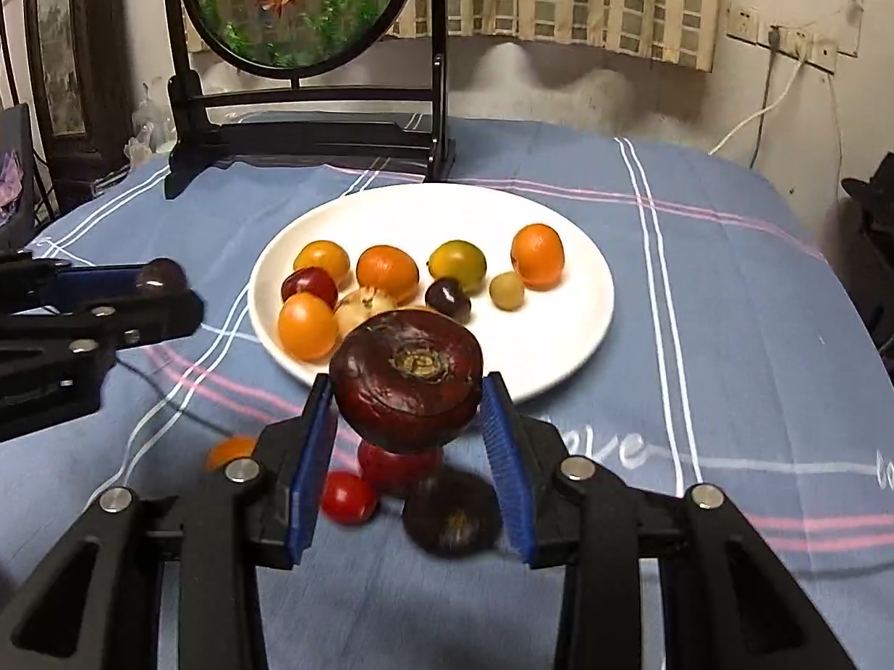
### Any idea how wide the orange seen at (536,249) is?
Maybe 0.039 m.

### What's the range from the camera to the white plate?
0.280 m or so.

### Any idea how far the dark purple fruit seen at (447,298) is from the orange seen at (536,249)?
It comes to 0.076 m.

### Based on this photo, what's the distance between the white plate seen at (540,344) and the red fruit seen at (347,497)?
My estimate is 0.158 m.

